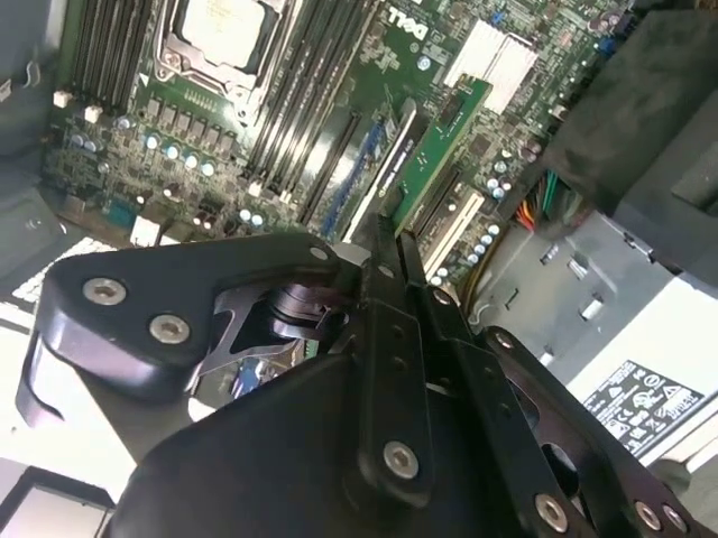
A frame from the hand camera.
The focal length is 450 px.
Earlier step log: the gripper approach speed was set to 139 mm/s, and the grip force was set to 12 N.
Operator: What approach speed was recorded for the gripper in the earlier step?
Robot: 139 mm/s
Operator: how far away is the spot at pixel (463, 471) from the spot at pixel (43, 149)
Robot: About 35.5 centimeters.
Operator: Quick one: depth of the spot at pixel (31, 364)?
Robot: Maybe 7.6 centimeters.
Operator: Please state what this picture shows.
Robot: The picture shows a black mechanical gripper at a thin green board above the motherboard of an open computer.
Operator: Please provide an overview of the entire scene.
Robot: A black gripper with silver screws extends over the inside of an opened computer and is positioned at a thin green board. Beneath it lies a green circuit board with a silver processor area, rows of long dark slots and many small components. Grey metal, coloured wires and a label with printed symbols are visible on the right.
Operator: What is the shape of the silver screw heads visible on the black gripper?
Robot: The silver screw heads are round.
